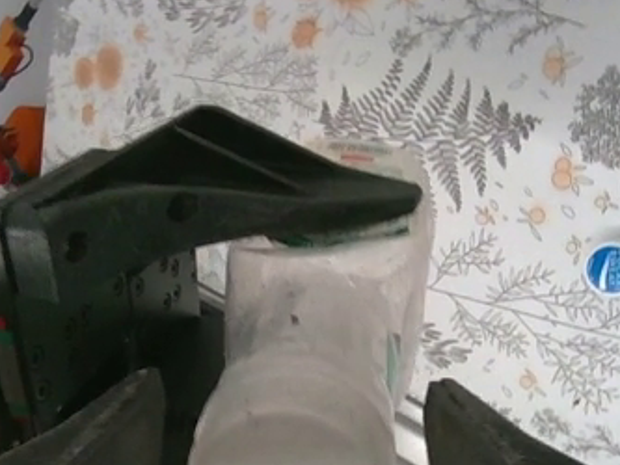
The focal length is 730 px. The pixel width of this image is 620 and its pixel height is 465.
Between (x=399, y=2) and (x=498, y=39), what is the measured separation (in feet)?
0.243

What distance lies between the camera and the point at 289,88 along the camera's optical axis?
0.531 meters

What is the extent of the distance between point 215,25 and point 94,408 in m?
0.500

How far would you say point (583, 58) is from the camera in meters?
0.393

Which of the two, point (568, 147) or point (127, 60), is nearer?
point (568, 147)

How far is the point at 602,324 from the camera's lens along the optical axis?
39.2cm

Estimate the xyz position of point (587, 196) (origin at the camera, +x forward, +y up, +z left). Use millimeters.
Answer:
(395, 19, -148)

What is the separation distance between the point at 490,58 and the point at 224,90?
22.4 cm

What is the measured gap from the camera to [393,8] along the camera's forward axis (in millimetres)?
470

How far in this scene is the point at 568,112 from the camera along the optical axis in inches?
15.76

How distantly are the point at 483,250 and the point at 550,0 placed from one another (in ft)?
0.463

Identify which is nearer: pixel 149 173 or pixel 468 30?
pixel 149 173

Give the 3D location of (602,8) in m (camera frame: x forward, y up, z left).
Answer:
(0.387, 0.115, -0.150)

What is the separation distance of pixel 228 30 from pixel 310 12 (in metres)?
0.083

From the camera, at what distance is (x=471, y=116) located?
0.438 meters

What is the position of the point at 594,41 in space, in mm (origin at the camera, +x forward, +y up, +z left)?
(389, 98, -148)

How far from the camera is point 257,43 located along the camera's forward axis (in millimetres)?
550

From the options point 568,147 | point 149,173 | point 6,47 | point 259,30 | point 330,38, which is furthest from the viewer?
point 6,47

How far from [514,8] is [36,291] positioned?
328 millimetres

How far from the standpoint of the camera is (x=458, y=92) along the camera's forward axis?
0.443m

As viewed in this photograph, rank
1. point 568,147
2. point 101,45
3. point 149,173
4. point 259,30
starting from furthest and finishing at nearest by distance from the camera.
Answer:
point 101,45 > point 259,30 > point 568,147 > point 149,173

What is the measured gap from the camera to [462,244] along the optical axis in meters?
0.446
